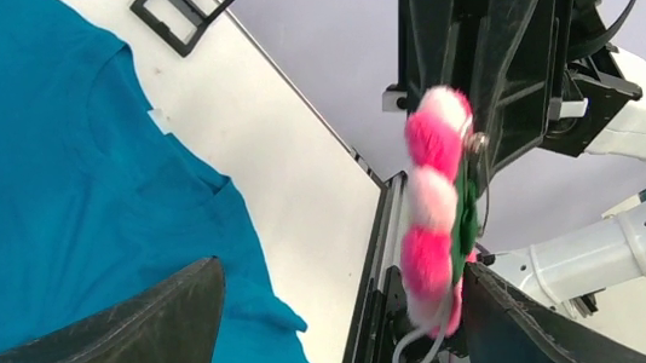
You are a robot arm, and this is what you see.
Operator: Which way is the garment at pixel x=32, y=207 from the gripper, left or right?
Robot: Left!
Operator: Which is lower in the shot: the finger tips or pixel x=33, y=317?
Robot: Pixel x=33, y=317.
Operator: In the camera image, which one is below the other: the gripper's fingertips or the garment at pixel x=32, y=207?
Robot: The gripper's fingertips.
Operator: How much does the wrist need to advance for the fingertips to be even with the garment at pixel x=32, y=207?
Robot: Approx. 13.6 centimetres.
